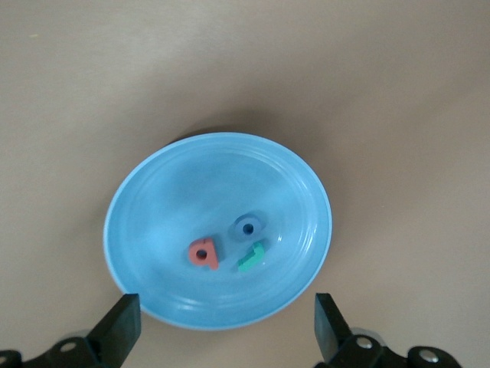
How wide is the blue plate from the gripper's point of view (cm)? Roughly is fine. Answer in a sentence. The true width of the blue plate is 19 cm.
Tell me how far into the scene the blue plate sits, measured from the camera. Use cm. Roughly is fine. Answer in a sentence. From the viewpoint of this photo, the blue plate is 26 cm away.
